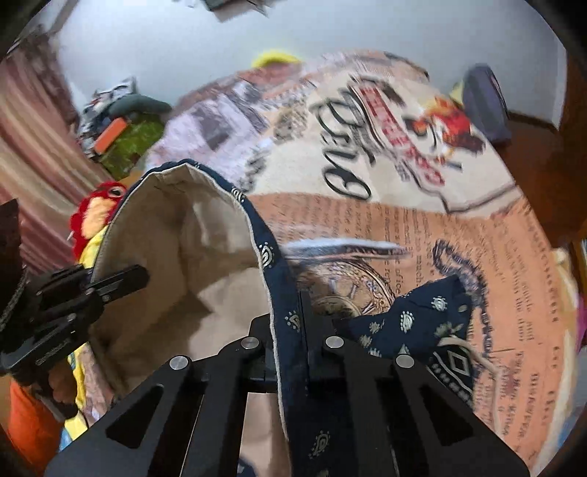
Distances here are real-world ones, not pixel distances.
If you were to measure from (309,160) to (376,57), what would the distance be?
43.6cm

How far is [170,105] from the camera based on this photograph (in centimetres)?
130.3

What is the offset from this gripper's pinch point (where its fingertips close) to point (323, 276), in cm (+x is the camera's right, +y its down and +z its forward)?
(3.2, -0.6, 7.2)

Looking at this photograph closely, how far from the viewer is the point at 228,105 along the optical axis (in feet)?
1.573

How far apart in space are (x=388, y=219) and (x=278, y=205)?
0.118m

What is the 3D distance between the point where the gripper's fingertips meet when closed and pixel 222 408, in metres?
0.085

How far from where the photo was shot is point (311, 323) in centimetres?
8.9

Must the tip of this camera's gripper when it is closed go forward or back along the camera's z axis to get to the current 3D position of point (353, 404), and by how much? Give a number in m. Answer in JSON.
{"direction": "back", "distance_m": 0.082}

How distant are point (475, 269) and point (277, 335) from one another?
20.0 centimetres

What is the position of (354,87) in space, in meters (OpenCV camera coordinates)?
(0.126, -0.286, 0.334)

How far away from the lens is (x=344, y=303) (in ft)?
0.616

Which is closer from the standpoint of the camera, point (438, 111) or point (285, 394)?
point (285, 394)

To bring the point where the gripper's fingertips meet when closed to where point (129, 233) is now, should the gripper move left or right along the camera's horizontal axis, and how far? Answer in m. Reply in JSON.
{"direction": "left", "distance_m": 0.112}

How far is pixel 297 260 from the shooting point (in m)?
0.214

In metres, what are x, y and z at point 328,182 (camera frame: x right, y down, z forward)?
(0.047, -0.068, 0.247)

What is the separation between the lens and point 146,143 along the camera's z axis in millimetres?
1296

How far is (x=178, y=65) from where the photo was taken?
39.65 inches

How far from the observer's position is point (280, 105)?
17.69 inches

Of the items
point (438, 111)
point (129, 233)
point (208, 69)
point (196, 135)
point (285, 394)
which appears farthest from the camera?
point (208, 69)

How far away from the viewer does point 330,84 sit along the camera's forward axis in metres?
0.368

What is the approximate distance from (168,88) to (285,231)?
1.664 metres

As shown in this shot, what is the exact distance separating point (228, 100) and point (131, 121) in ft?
4.001

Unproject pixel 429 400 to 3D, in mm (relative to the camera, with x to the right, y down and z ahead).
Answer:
(44, 49, 47)

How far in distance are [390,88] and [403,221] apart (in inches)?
12.27

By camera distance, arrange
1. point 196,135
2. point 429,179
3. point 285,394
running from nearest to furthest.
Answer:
point 285,394
point 429,179
point 196,135

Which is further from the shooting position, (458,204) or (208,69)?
(208,69)
